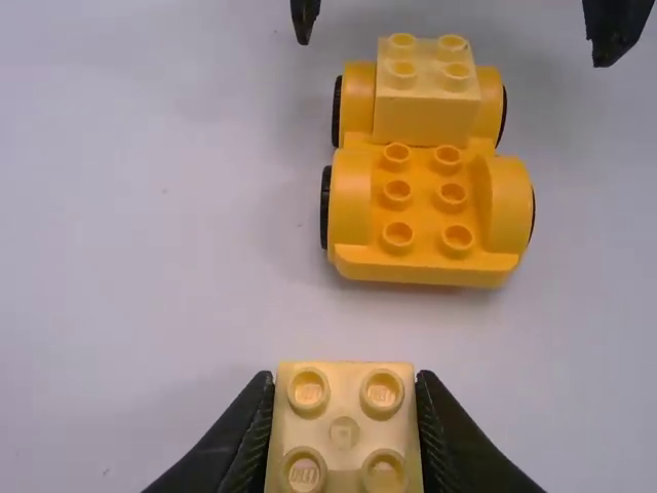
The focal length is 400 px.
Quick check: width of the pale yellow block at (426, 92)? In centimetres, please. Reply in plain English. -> In reality, the pale yellow block at (426, 92) is 3.2 cm wide.
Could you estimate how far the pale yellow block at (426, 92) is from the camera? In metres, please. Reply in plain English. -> From the lens, the pale yellow block at (426, 92) is about 0.122 m away.
